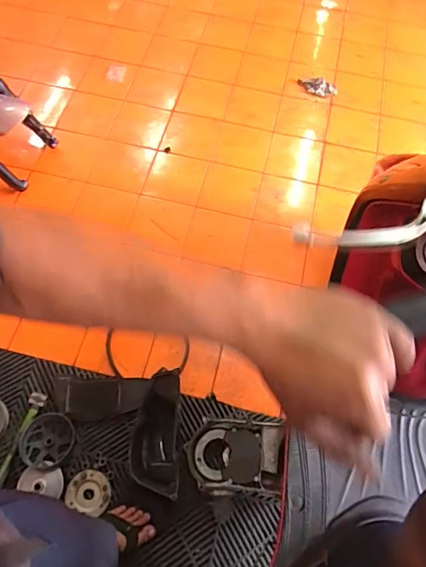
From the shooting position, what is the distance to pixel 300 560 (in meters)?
0.82

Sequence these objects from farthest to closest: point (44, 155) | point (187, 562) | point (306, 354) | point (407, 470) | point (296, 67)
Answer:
point (296, 67) → point (44, 155) → point (187, 562) → point (407, 470) → point (306, 354)

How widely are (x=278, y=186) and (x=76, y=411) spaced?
96.4cm

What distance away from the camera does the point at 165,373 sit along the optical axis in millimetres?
1192

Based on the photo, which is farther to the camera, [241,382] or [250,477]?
[241,382]

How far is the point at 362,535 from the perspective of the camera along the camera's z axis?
818mm

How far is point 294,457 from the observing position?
91.8cm

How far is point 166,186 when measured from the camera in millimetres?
1596

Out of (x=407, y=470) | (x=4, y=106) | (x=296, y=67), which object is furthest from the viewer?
(x=296, y=67)

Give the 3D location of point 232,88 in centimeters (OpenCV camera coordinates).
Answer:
(7.9, -80.2, 169.3)

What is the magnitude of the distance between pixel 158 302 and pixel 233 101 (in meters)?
1.58

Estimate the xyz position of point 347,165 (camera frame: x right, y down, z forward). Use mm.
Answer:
(502, -443, 1561)

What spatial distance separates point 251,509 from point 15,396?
693mm

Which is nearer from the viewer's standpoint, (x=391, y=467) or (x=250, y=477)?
(x=391, y=467)

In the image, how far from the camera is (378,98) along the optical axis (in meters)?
1.65

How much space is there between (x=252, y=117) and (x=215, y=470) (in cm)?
125.6

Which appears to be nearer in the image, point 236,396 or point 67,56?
point 236,396

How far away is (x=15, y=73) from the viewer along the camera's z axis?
1.88 m

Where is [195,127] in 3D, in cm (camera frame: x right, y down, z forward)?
(-7.0, -61.0, 163.0)

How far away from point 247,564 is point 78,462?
1.592 feet

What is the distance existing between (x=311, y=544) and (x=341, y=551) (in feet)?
0.18

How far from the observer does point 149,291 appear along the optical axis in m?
0.29

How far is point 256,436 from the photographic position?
3.877ft
